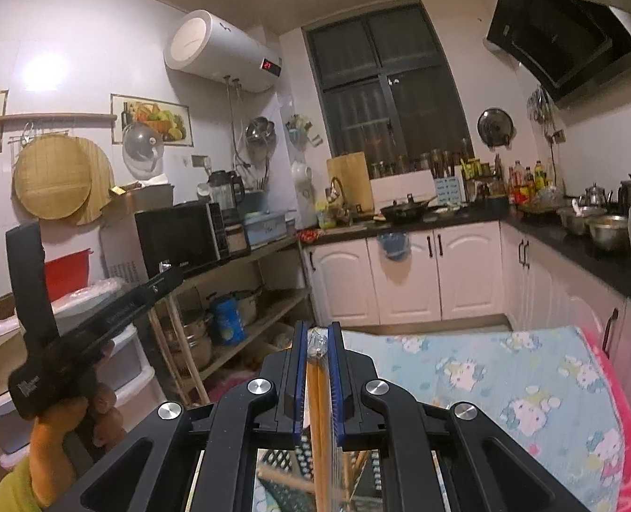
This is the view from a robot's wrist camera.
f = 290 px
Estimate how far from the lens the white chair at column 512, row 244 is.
not in view
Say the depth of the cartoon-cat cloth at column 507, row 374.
17.1 inches
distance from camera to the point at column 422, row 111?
77.4 inches
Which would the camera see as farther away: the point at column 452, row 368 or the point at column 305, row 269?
the point at column 305, row 269
